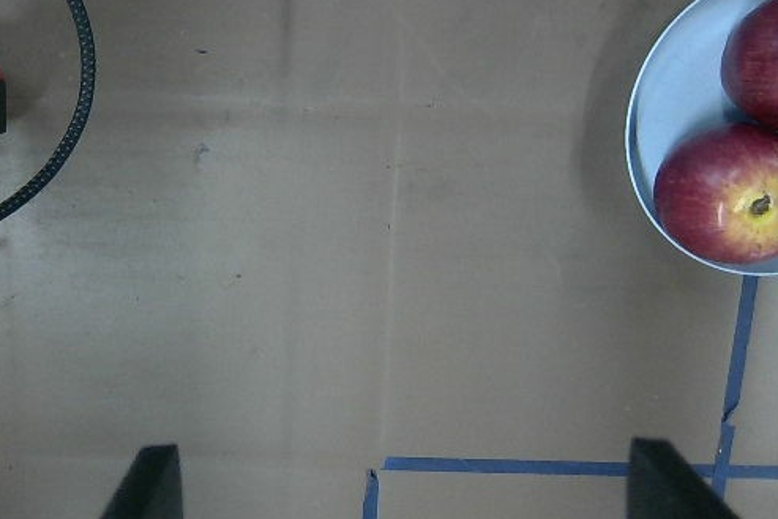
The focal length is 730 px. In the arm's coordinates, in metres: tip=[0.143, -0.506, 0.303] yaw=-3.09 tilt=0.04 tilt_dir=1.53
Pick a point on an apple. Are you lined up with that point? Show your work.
Apple: at (737, 186)
Where the gripper would land: (368, 222)
Offset right in the picture: about 0.196 m
Offset up in the picture: about 0.027 m
Picture right, in the arm's axes = (cos(yaw), sin(yaw)) = (cos(-3.09), sin(-3.09)) = (-0.999, -0.052)
Picture up, in the arm's axes = (-sin(yaw), cos(yaw)) = (0.052, -0.999)
Move = offset right * picture right + offset up * picture up = 0.196 * (-0.999, -0.052) + 0.027 * (0.052, -0.999) = (-0.194, -0.037) m
Goal = tip + move = (0.143, -0.506) + (-0.194, -0.037) = (-0.051, -0.543) m
Length of the move = sqrt((-0.194)^2 + (-0.037)^2) = 0.197 m
Lined up (within 0.02 m)? 0.197 >= 0.02, so no
